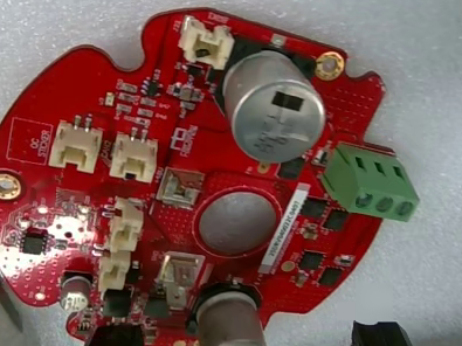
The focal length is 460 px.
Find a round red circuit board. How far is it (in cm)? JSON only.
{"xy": [85, 97], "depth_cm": 8.6}
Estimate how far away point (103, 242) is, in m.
0.101
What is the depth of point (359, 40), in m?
0.098
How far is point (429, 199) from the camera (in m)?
0.117
